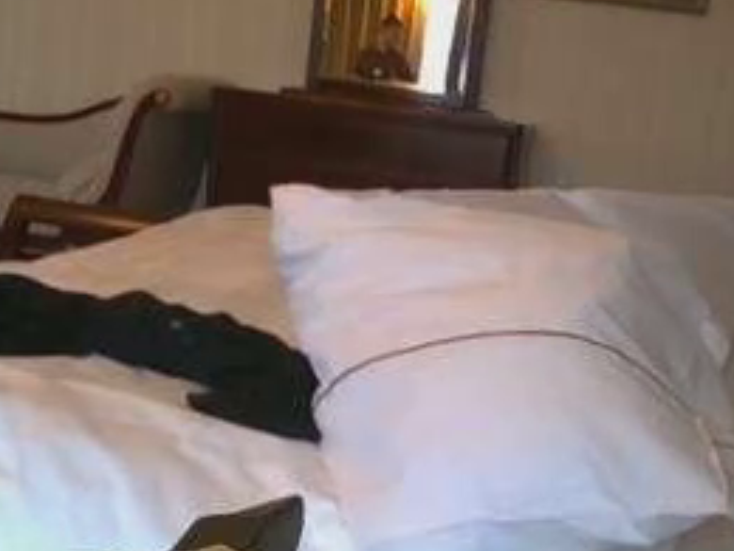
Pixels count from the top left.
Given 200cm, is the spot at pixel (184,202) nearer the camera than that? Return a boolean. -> False
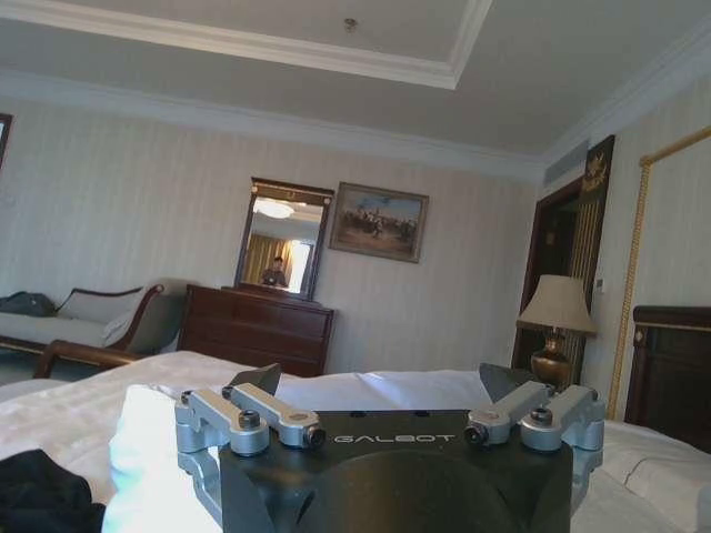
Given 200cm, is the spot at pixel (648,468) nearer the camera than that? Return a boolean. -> True
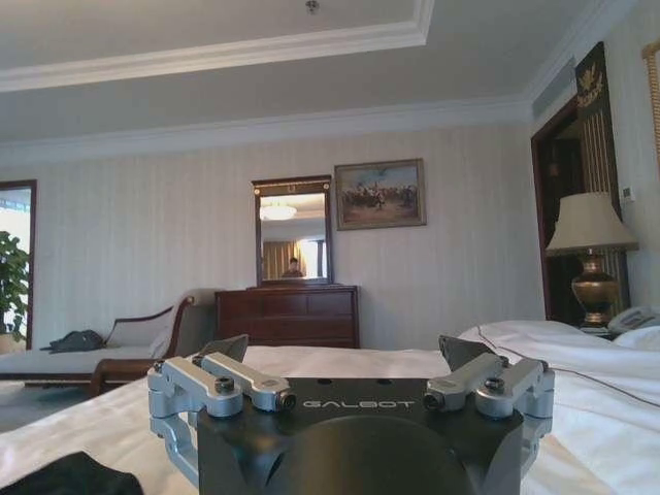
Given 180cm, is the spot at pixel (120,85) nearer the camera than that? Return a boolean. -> False
